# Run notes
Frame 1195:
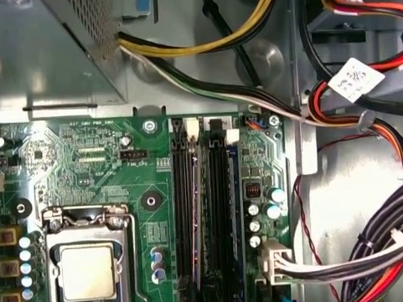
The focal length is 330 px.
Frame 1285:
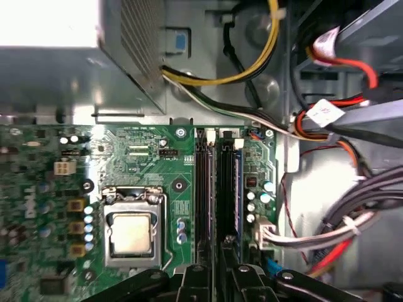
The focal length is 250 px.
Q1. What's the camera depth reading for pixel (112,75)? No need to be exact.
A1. About 0.09 metres

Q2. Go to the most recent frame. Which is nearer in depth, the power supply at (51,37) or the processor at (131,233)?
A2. The power supply

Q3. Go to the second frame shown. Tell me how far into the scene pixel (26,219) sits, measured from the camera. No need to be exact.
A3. About 0.20 metres

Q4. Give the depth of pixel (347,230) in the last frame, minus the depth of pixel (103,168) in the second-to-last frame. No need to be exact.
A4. -0.03 metres

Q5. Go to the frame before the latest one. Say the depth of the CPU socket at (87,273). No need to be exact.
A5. About 0.18 metres

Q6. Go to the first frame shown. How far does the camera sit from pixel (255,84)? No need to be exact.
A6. About 0.21 metres

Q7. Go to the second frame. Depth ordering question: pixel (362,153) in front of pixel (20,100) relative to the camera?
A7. No

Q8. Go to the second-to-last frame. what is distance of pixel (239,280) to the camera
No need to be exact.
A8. About 0.18 metres

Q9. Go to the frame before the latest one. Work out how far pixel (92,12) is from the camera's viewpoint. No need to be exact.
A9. About 0.11 metres

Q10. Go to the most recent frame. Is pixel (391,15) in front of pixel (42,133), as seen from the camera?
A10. Yes

